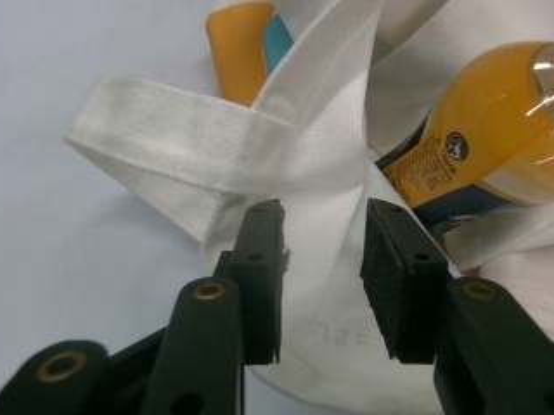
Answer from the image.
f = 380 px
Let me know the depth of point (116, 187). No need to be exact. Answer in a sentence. The camera sees point (116, 187) at a depth of 0.22 m.
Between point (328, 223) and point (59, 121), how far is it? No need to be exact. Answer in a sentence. Taking depth into account, point (59, 121) and point (328, 223) are 0.17 m apart.
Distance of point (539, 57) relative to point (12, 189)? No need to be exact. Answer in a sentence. A string stretched from point (12, 189) to point (539, 57) would measure 0.25 m.
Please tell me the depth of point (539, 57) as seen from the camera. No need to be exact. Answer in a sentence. The depth of point (539, 57) is 0.11 m.
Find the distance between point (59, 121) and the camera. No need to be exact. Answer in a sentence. The distance between the lens and point (59, 121) is 0.22 m.
